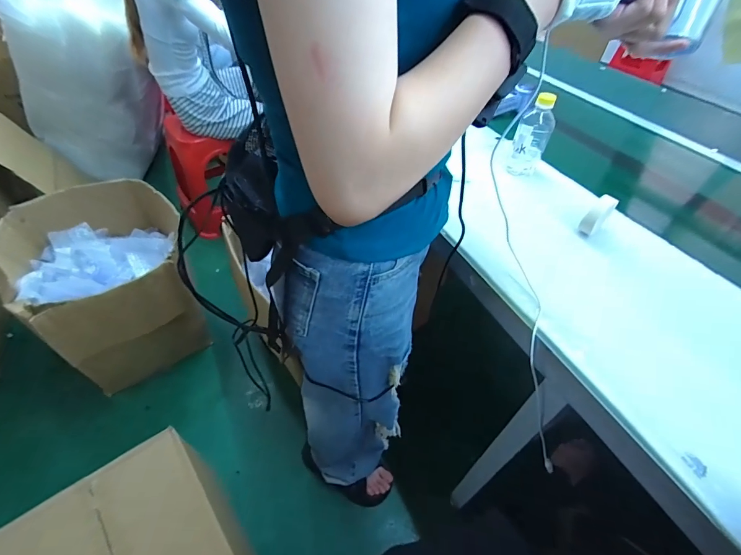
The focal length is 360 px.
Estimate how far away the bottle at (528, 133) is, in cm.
69.1
